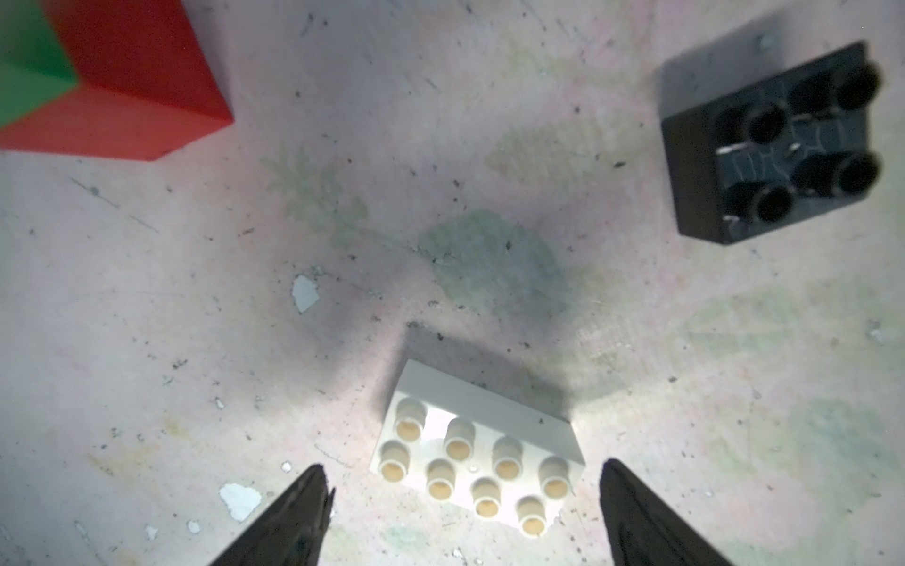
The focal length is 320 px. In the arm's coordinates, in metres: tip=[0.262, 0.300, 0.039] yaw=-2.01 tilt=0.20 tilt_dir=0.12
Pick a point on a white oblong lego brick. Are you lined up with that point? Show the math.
White oblong lego brick: at (460, 431)
Spot straight below the gripper: (460, 464)
Offset right in the image ≈ 0.001 m
Offset up in the image ≈ 0.010 m
Image right, in the arm's axes = (cos(yaw), sin(yaw)) = (cos(-2.01), sin(-2.01)) = (-0.425, -0.905)
Image up, in the arm's axes = (-sin(yaw), cos(yaw)) = (0.905, -0.425)
Move = offset right × image right + offset up × image up = 0.001 × (-0.425, -0.905) + 0.010 × (0.905, -0.425) = (0.009, -0.005) m
New position = tip + move = (0.262, 0.300) + (0.009, -0.005) = (0.271, 0.295) m
Length of the move = √(0.009² + (-0.005)²) = 0.010 m
Lined up (within 0.02 m)? 0.010 < 0.02, so yes
